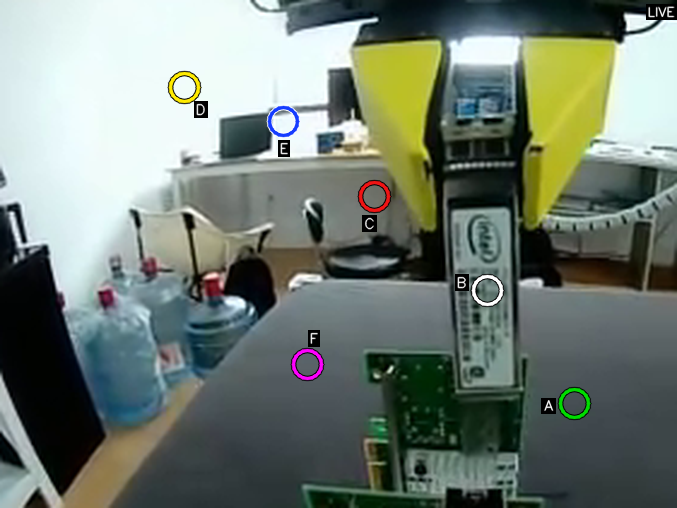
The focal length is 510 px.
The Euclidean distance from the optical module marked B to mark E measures 3.2 meters.
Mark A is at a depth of 0.4 meters.
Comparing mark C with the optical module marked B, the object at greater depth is mark C.
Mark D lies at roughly 2.8 meters from the camera.
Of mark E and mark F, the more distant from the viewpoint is mark E.
